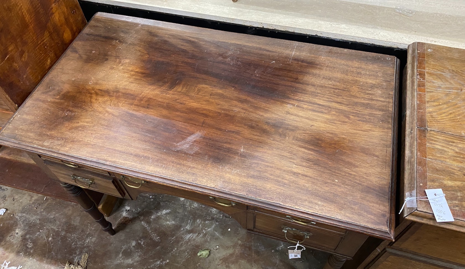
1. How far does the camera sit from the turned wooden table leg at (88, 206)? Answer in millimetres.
Around 1574 mm
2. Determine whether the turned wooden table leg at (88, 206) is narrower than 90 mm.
Yep
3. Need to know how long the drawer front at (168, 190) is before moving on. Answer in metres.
Around 0.440 m
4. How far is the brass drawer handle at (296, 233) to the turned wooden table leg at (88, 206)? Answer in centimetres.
Around 89.4 cm
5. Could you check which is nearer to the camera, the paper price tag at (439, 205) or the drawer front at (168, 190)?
The paper price tag
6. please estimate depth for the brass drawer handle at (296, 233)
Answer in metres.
Around 1.198 m
